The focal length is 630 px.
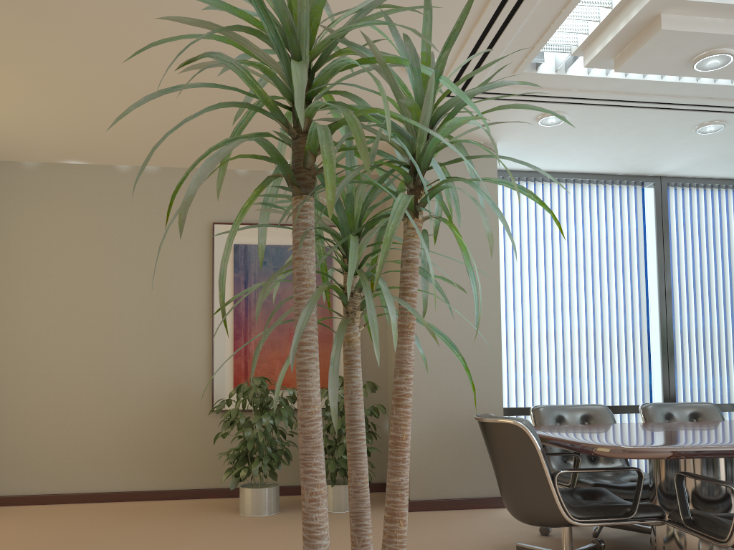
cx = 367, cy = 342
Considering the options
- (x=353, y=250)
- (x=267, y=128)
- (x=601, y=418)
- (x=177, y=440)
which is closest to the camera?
(x=353, y=250)

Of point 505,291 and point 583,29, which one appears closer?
point 583,29

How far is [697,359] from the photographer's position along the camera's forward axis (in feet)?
20.9

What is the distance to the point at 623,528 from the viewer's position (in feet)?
13.2

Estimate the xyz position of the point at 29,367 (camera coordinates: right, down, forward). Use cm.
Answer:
(-297, 23, 556)

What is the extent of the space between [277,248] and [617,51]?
3299mm

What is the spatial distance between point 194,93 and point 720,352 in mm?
5503

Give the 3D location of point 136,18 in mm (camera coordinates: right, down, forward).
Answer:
(-1265, -1776, 3470)

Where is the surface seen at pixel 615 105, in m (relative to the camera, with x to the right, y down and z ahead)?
(1.82, -1.73, 4.62)

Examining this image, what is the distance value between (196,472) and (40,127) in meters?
3.12

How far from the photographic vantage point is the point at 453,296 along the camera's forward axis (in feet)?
17.1

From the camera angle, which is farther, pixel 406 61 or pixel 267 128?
pixel 267 128

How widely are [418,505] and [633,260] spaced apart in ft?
10.9

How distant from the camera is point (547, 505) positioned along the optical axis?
300cm

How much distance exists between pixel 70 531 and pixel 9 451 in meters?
1.46

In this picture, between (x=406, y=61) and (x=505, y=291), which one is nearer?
(x=406, y=61)

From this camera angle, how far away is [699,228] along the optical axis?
21.2ft

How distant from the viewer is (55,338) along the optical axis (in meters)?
5.61

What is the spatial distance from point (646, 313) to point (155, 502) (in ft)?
16.4

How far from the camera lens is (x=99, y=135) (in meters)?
5.09

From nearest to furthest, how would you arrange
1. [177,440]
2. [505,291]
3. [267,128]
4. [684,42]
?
[684,42] → [267,128] → [177,440] → [505,291]

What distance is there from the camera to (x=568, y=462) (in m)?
4.39

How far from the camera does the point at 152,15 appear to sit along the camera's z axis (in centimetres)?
343
